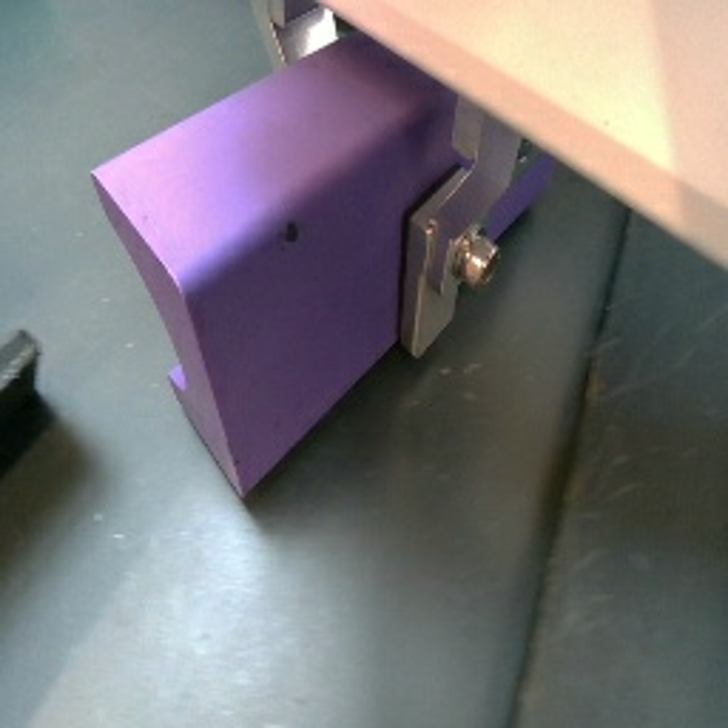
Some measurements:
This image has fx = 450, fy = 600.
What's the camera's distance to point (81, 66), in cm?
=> 21.9
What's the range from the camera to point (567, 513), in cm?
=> 11.2
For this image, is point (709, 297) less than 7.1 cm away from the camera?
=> no
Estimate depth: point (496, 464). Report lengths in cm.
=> 13.1
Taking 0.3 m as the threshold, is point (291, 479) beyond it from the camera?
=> no
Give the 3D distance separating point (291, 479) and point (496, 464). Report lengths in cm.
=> 6.0
